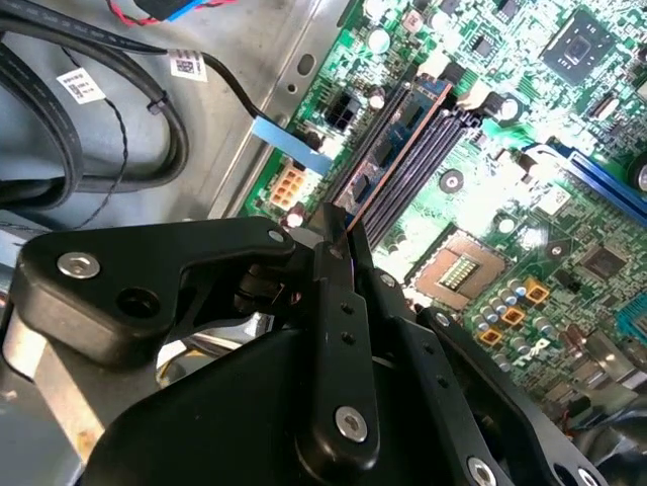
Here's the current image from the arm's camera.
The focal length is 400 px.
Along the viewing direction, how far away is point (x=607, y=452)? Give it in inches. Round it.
8 in

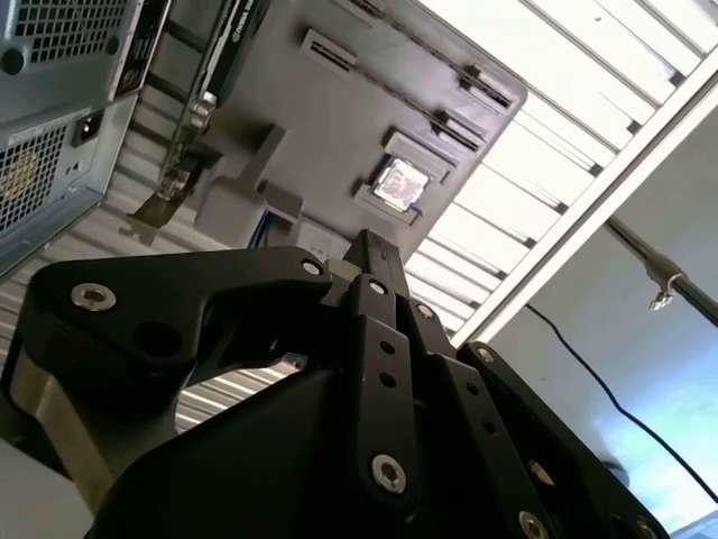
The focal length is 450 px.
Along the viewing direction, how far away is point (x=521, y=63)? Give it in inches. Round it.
12 in

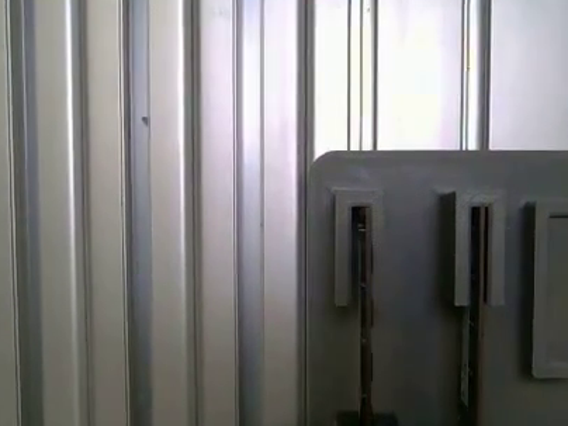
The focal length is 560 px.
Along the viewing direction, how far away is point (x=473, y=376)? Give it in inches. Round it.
7 in

